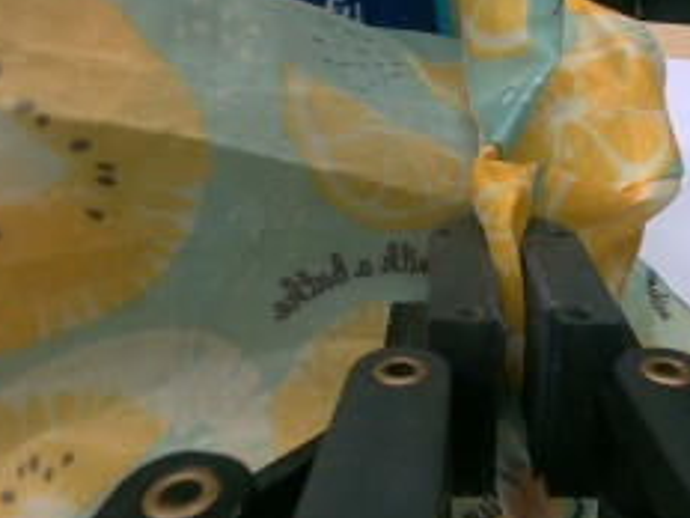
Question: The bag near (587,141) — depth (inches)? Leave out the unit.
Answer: 4.4

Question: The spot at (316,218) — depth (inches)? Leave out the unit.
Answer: 4.1

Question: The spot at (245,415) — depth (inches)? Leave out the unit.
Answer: 4.2

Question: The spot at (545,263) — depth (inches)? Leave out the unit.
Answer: 3.5

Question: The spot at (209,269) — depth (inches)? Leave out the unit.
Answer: 4.1

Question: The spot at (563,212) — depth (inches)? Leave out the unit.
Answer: 4.5

